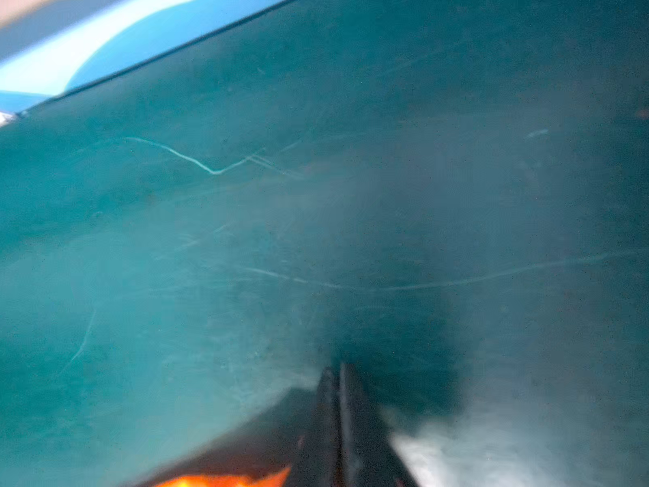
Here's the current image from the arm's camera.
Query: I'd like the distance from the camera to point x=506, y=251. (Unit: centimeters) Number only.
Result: 8.8
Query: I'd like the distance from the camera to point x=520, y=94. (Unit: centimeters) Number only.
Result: 8.6
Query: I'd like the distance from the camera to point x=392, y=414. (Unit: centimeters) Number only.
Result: 9.7
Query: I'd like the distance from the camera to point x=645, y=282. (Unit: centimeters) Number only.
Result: 7.9
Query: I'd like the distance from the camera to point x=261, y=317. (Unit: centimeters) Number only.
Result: 10.8
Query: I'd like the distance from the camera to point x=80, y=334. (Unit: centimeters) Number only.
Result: 12.9
